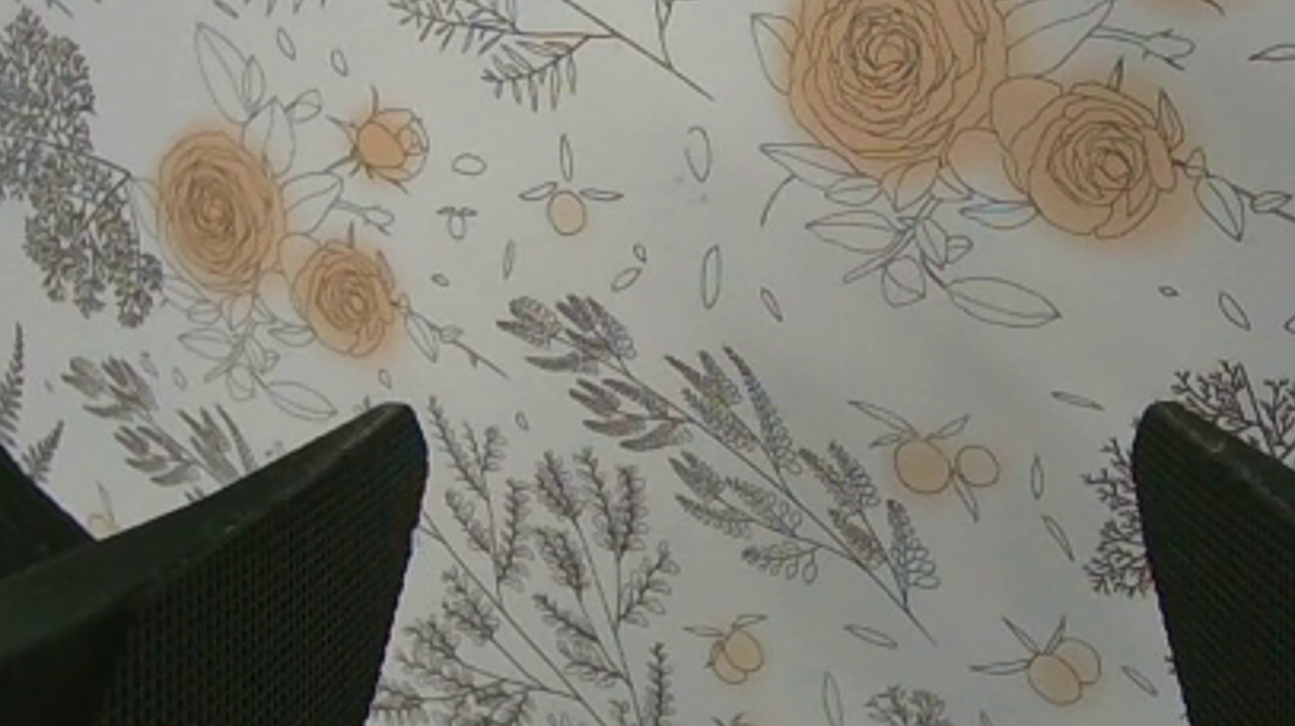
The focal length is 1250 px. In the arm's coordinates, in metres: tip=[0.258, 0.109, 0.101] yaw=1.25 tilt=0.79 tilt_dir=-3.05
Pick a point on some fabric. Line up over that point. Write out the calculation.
Fabric: pixel (781, 4)
Going straight down, the gripper lands at: (964, 301)
Gap right in the image ≈ -0.035 m
Gap up in the image ≈ 0.055 m
Image right, in the arm's axes = (cos(yaw), sin(yaw)) = (cos(1.25), sin(1.25)) = (0.315, 0.949)
Image up, in the arm's axes = (-sin(yaw), cos(yaw)) = (-0.949, 0.315)
Move = gap right × image right + gap up × image up = -0.035 × (0.315, 0.949) + 0.055 × (-0.949, 0.315) = (-0.063, -0.016) m
New position = tip + move = (0.258, 0.109) + (-0.063, -0.016) = (0.195, 0.093) m
Distance to move = √((-0.063)² + (-0.016)²) = 0.065 m
Lined up before moving (within 0.02 m)? 0.065 ≥ 0.02, so no
